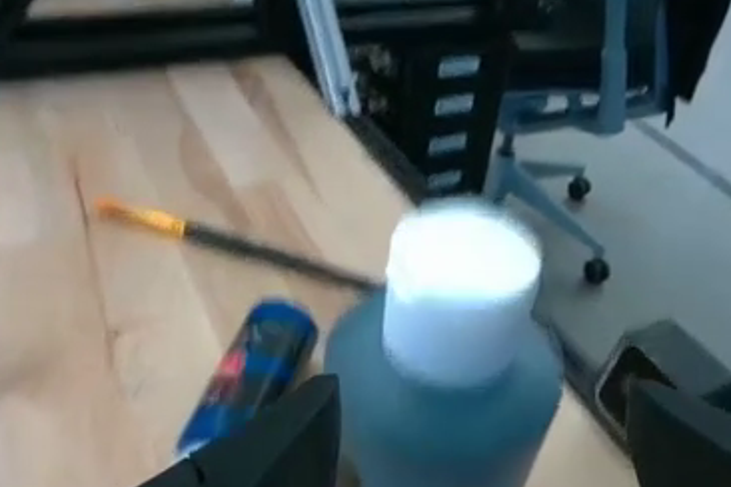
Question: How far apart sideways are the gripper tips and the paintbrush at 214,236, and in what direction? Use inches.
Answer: Approximately 5.0 inches left.

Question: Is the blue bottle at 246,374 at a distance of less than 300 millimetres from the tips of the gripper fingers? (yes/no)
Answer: Yes

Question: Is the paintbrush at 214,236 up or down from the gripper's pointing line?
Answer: For pointing at the paintbrush at 214,236, the required vertical shift in the gripper frame is down.

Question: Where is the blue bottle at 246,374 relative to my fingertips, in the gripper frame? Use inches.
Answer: Go 3.2 inches left, 2.4 inches down and 5.0 inches forward.

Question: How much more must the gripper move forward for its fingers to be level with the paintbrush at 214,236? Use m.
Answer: Around 0.243 metres forward.

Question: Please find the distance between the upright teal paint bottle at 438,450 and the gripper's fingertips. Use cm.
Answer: Looks like 1.6 centimetres.

